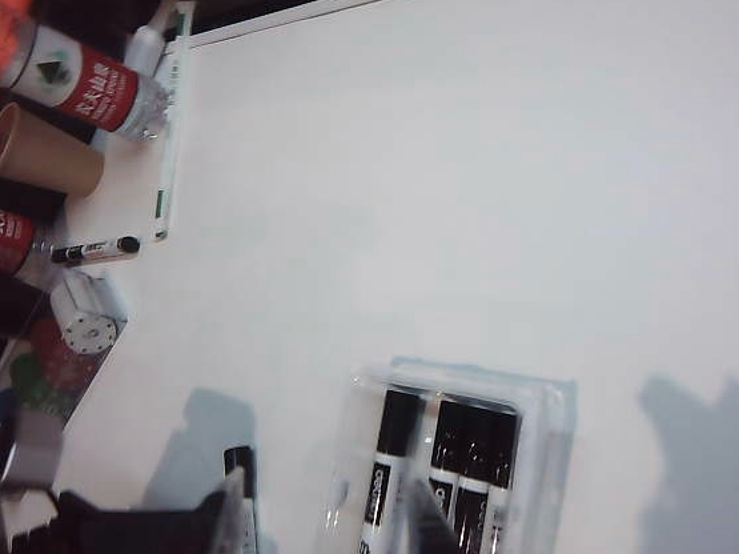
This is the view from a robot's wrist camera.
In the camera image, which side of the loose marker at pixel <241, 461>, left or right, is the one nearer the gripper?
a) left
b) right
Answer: b) right
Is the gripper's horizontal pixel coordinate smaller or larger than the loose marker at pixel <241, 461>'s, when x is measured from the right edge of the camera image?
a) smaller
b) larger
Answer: a) smaller
